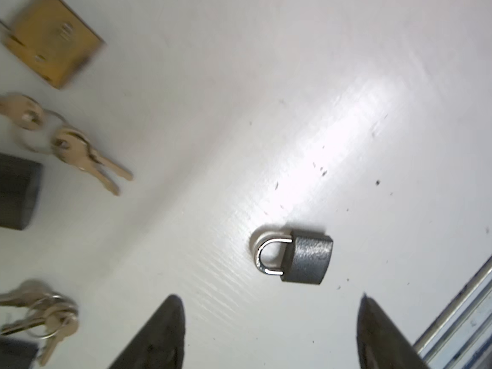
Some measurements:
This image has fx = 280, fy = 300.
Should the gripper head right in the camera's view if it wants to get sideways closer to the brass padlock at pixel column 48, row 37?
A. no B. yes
A
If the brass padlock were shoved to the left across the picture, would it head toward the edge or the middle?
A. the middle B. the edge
B
